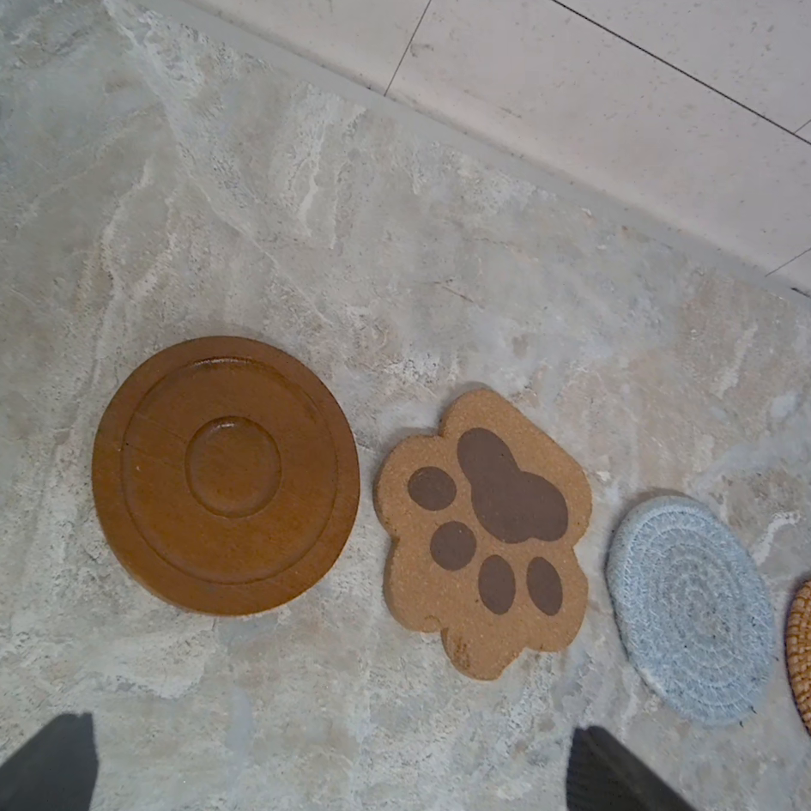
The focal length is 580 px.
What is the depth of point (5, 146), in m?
0.26
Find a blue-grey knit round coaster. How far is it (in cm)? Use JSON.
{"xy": [683, 581], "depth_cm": 30.3}
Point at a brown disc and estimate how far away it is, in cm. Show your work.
Location: (226, 467)
Opposite edges: (226, 337), (226, 614)
Span in the image = 614 - 337 = 277 px
Physical span ≈ 10.7 cm
Distance from the camera = focal length · physical span / span in the image = 580 · 10.7 / 277 = 22.4 cm
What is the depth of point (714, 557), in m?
0.32
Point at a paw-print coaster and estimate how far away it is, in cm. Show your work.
Location: (483, 492)
Opposite edges: (390, 454), (580, 624)
Span in the image = √((580 - 390)² + (624 - 454)²) = 255 px
Physical span ≈ 11.9 cm
Distance from the camera = focal length · physical span / span in the image = 580 · 11.9 / 255 = 27.1 cm
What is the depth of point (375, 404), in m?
0.28
